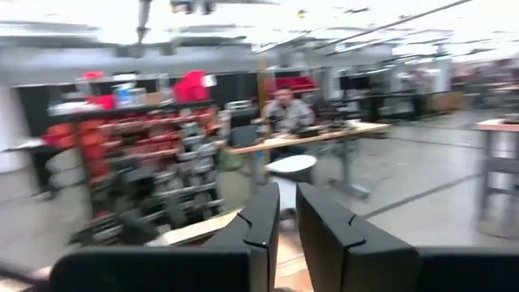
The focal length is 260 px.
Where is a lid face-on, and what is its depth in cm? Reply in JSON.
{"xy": [294, 163], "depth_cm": 231.8}
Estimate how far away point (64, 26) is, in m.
3.868
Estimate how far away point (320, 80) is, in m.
5.287
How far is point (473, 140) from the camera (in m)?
4.447
